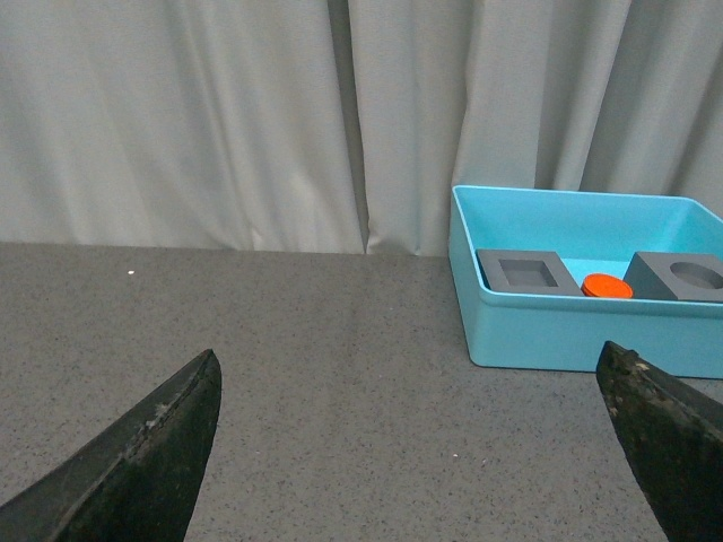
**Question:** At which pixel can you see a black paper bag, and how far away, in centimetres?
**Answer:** can't see any black paper bag

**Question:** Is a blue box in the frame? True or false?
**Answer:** true

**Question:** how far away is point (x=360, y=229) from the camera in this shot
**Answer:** roughly 63.3 centimetres

